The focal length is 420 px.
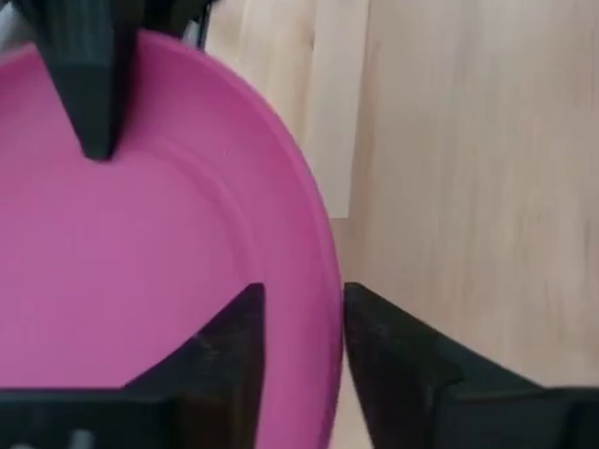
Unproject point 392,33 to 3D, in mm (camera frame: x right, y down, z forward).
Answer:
(58, -122, 272)

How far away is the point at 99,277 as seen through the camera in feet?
0.47

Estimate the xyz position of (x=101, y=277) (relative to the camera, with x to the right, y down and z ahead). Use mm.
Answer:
(-70, 19, 144)

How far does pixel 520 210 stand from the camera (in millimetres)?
201

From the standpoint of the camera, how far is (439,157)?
9.20 inches

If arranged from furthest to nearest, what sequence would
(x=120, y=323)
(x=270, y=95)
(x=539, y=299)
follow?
1. (x=270, y=95)
2. (x=539, y=299)
3. (x=120, y=323)

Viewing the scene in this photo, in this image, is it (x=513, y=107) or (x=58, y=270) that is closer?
(x=58, y=270)

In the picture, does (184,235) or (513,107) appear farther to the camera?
(513,107)

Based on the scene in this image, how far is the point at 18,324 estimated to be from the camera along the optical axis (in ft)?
0.47

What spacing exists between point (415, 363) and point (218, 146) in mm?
94

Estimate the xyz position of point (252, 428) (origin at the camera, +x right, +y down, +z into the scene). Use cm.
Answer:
(-0.9, 4.0, 8.1)

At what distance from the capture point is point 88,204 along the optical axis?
14.8cm

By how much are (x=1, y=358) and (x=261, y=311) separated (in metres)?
0.11

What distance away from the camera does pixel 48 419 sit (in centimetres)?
3.3

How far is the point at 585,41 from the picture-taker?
19.8 cm

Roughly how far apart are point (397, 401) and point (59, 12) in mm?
137

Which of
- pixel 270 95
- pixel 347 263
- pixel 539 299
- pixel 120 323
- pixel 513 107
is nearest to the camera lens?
pixel 120 323

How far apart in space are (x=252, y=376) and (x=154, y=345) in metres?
0.07

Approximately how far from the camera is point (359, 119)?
0.28m

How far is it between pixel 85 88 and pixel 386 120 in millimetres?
179

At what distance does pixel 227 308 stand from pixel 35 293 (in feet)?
0.33

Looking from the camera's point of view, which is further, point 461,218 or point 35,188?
point 461,218

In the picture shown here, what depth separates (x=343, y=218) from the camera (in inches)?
10.51
